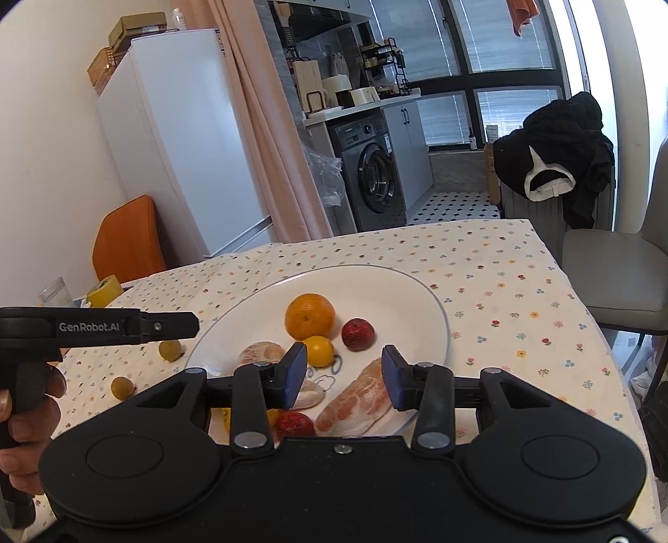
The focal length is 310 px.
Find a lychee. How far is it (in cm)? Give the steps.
Location: (357, 334)
Edge pixels: (350, 319), (365, 349)
Apparent size = sqrt((365 - 350)^2 + (349 - 319)^2) = 34 px
Actual size: about 2.6 cm
Depth = focal length * actual size / apparent size = 310 * 2.6 / 34 = 23.7 cm
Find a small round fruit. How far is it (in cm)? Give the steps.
Location: (319, 350)
Edge pixels: (315, 335), (324, 367)
Apparent size = sqrt((324 - 315)^2 + (367 - 335)^2) = 33 px
Actual size: about 2.5 cm
Depth = focal length * actual size / apparent size = 310 * 2.5 / 33 = 23.5 cm
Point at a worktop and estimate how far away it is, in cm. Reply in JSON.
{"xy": [501, 301], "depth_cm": 24.5}
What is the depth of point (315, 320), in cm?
24.3
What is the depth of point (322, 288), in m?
0.292
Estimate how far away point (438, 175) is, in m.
2.520
